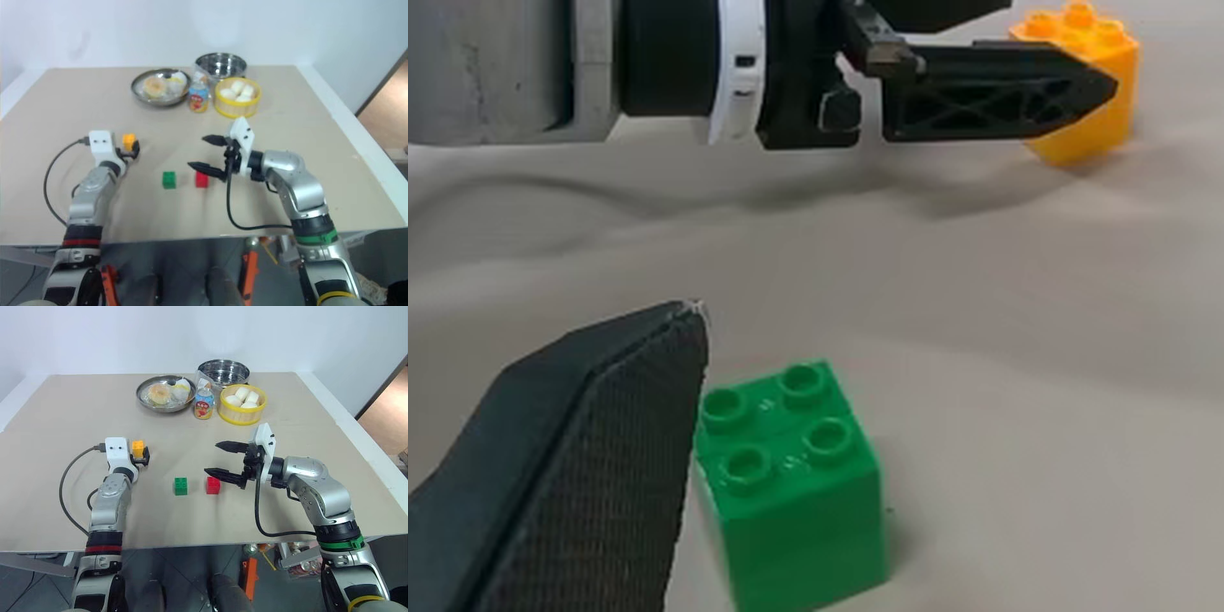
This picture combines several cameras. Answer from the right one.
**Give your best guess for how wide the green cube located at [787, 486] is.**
3.0 cm

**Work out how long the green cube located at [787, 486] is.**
4.6 cm

